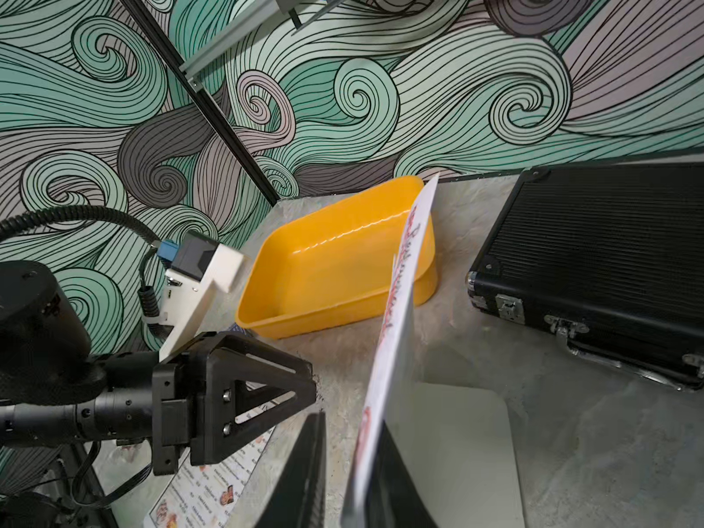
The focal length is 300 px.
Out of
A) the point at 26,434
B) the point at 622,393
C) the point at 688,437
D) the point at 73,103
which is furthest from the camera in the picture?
the point at 73,103

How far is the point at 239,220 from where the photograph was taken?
90.5 cm

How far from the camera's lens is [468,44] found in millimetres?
463

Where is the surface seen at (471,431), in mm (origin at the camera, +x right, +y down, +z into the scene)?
(121, 159, 310)

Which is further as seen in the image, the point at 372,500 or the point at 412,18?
the point at 412,18

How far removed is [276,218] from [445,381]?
646 mm

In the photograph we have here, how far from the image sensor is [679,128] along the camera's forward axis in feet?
1.411

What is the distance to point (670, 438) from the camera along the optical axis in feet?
0.829

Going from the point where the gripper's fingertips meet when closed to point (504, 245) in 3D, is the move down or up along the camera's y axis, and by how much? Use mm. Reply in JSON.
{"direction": "up", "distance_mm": 70}

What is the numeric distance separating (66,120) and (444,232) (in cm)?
75.9

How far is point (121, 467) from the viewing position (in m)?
0.481

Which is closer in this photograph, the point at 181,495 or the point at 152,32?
the point at 181,495

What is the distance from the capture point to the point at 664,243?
288 mm

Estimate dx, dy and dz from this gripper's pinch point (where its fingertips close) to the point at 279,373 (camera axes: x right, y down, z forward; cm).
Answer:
(-5.2, 2.8, 13.0)

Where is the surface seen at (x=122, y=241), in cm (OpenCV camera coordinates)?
(-53.7, -4.9, 66.5)

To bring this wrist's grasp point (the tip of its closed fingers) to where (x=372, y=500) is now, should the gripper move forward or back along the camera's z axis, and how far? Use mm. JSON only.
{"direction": "back", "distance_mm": 32}

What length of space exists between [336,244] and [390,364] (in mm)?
548

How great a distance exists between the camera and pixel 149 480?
0.439 meters

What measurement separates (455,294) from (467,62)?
346 mm

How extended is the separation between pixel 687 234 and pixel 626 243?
0.043 m

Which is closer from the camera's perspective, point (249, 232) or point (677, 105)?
point (677, 105)

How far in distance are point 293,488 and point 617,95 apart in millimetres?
596

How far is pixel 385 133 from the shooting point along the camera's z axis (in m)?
0.629

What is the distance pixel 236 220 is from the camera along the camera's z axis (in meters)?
0.894

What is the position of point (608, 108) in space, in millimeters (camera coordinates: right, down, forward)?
(371, -211, 447)

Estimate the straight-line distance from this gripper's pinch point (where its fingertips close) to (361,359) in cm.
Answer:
32.8

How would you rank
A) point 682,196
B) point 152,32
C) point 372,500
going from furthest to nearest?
point 152,32 → point 682,196 → point 372,500
